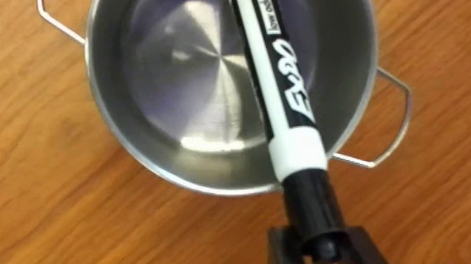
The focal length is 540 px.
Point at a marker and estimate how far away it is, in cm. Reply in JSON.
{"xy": [294, 141], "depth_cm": 17.1}
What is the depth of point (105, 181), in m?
0.250
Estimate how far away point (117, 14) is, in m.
0.205
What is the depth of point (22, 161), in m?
0.245
